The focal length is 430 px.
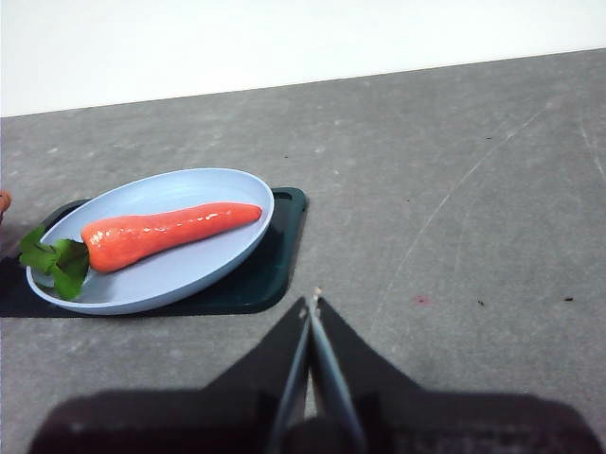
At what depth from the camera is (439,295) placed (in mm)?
287

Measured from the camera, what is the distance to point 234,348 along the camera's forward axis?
10.84 inches

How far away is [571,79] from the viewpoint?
573 millimetres

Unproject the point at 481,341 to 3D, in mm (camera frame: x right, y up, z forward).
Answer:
(101, -69, 253)

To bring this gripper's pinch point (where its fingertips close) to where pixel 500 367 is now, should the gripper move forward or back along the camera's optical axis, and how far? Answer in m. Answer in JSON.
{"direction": "forward", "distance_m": 0.115}

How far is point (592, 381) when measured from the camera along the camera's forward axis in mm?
223

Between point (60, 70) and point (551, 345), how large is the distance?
0.850 metres

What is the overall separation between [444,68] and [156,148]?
47.0cm

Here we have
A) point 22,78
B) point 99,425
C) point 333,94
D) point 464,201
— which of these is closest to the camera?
point 99,425

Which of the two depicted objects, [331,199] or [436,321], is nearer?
[436,321]

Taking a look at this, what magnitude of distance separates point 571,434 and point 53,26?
0.886 meters

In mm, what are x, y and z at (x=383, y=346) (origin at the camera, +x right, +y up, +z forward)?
(44, -74, 260)

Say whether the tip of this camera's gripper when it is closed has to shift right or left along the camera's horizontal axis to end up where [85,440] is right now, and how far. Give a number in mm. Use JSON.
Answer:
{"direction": "left", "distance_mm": 29}

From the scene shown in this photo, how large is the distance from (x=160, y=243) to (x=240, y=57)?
0.481 m

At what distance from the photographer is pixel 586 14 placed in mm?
628

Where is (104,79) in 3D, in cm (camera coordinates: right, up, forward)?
(-36.6, 26.0, 76.4)

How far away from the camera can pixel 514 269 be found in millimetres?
296

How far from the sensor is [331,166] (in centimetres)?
46.5

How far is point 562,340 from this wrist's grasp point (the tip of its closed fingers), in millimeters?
192

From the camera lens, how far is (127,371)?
272 millimetres

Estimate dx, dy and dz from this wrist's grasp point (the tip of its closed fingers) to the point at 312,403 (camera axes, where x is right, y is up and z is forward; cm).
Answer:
(0.0, -6.8, 11.1)

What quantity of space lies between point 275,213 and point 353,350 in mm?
305

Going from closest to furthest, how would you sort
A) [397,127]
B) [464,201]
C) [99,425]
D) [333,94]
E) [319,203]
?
[99,425], [464,201], [319,203], [397,127], [333,94]

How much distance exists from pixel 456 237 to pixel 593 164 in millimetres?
167

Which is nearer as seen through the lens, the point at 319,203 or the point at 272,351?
the point at 272,351

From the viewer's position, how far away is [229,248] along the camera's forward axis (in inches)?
13.72

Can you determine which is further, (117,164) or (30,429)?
(117,164)
